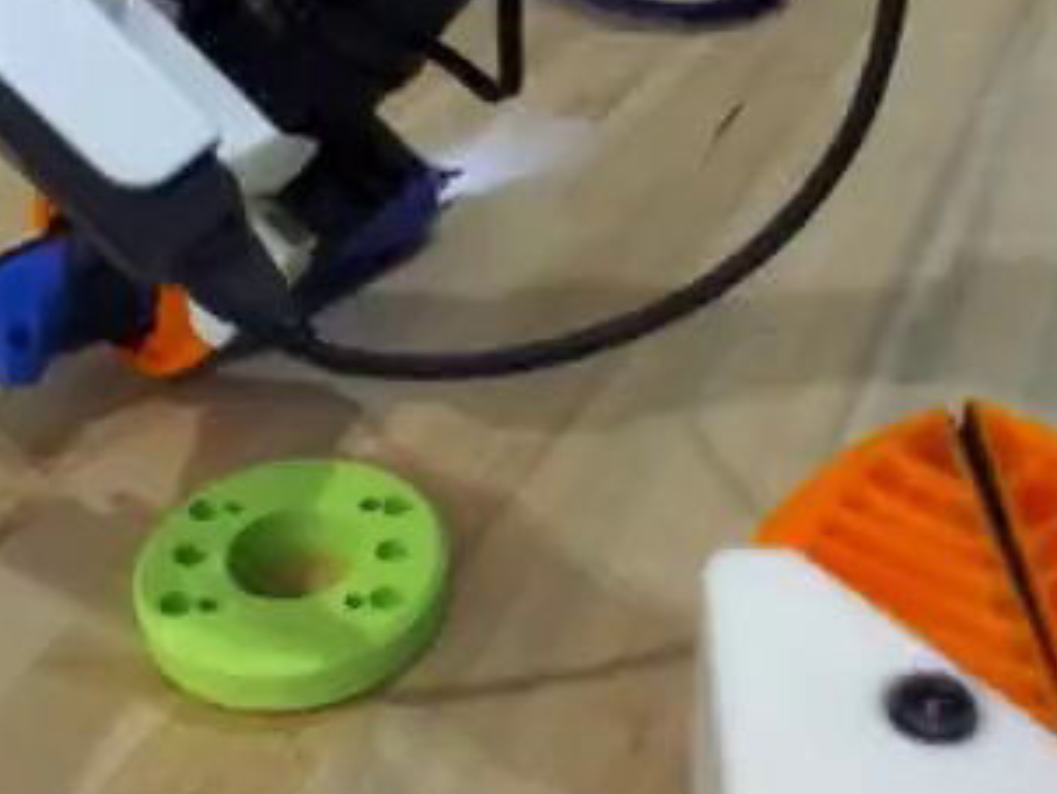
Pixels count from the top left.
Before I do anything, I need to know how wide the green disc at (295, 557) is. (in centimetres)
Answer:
8.6 centimetres
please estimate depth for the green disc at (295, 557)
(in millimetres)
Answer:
389 millimetres
